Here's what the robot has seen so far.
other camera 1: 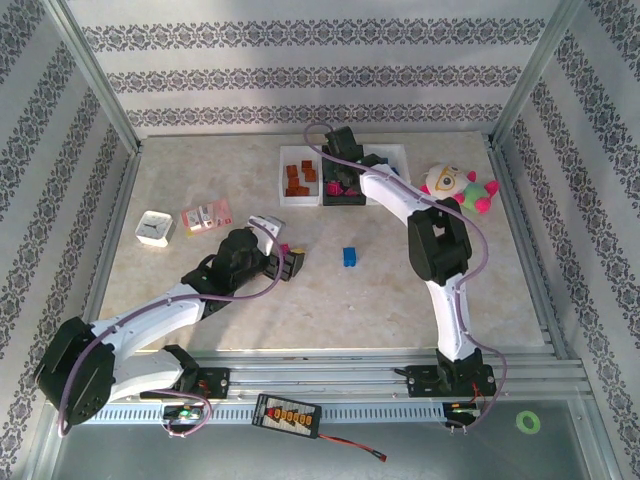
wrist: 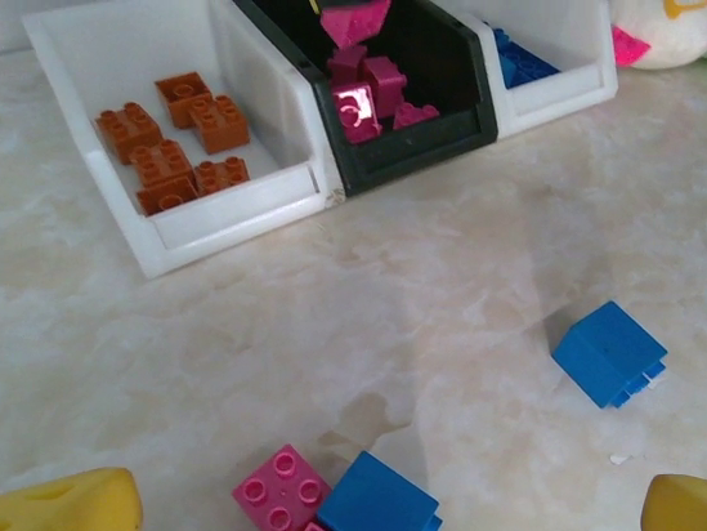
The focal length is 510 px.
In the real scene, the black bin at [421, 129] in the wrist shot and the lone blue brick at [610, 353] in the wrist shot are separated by 17.8 cm, point to point.
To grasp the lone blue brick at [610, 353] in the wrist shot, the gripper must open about 4.6 cm.
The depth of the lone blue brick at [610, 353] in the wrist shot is 24.8 cm.
